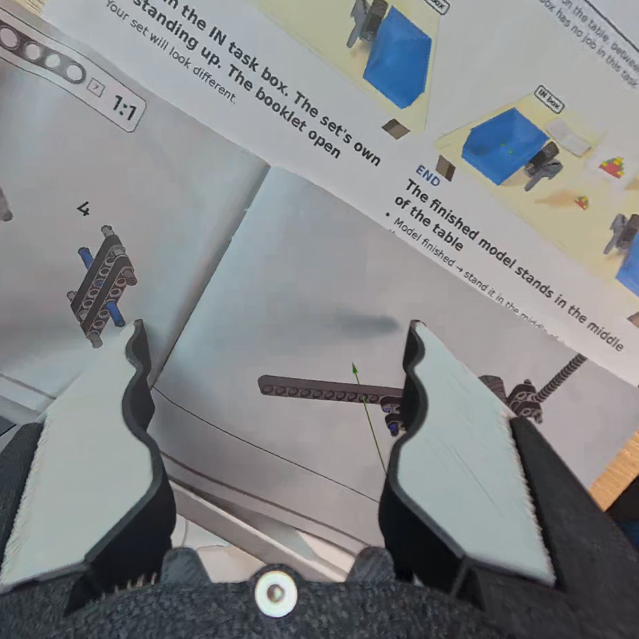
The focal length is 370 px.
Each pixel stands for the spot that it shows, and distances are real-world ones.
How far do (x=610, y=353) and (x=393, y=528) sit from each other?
0.135 m

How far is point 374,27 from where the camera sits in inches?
5.94

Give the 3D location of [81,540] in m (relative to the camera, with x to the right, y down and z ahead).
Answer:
(-0.040, 0.037, 0.054)

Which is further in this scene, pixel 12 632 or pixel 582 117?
pixel 582 117

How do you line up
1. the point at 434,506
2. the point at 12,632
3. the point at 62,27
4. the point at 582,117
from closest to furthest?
the point at 12,632 → the point at 434,506 → the point at 62,27 → the point at 582,117

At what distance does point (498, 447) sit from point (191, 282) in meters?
0.118

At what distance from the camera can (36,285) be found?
0.129 metres

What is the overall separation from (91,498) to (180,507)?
0.088 m

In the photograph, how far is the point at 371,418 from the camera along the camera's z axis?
0.490ft

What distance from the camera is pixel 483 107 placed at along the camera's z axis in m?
0.155

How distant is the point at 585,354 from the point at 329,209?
0.116 meters

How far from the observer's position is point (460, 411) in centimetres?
9.2

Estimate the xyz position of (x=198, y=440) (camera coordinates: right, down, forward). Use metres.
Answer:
(-0.051, 0.051, 0.144)

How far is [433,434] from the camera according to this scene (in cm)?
8.4

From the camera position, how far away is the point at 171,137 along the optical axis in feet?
0.466

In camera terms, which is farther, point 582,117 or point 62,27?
point 582,117

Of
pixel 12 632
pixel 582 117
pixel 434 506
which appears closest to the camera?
pixel 12 632

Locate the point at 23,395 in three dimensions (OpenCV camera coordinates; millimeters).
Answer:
(-115, 30, 129)

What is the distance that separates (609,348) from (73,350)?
21.1 cm

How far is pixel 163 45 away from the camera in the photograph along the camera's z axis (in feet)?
0.465

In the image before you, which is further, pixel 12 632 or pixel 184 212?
pixel 184 212

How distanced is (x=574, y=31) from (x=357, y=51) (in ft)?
0.261

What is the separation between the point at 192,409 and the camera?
145 millimetres
